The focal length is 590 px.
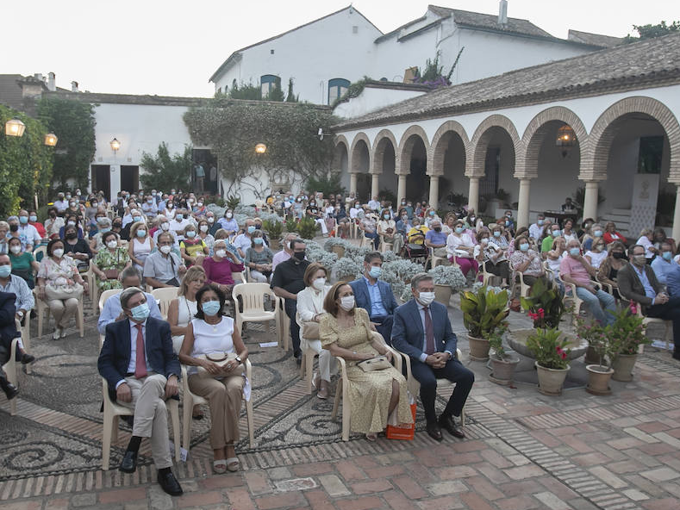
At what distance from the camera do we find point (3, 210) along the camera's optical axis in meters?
15.3

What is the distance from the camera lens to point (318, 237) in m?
18.0

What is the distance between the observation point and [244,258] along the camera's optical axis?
10068 millimetres

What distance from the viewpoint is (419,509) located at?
13.0ft

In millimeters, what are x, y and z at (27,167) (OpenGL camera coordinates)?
(-9396, 2634, -17042)

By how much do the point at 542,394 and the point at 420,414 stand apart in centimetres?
154

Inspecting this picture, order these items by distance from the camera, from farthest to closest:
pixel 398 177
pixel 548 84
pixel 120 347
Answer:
pixel 398 177 → pixel 548 84 → pixel 120 347

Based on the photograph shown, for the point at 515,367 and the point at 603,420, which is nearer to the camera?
the point at 603,420

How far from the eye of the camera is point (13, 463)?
169 inches

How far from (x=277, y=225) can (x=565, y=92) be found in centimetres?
804

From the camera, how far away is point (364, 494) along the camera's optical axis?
4134 millimetres

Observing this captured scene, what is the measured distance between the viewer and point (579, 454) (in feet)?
16.1

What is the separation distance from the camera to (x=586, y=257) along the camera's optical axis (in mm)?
9937

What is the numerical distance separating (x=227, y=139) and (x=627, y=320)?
22.9 metres

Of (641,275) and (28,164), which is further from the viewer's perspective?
(28,164)

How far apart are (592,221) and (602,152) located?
1877 millimetres

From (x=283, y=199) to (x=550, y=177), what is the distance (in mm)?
9940

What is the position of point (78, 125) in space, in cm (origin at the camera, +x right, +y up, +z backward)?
(-1126, 560, -2454)

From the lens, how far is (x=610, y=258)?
28.8ft

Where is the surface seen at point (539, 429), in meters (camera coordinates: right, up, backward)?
(1.78, -1.56, -5.36)

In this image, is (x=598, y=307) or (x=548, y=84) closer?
(x=598, y=307)

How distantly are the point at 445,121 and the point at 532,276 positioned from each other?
440 inches

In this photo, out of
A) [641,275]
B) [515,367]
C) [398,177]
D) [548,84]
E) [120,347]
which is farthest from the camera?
[398,177]
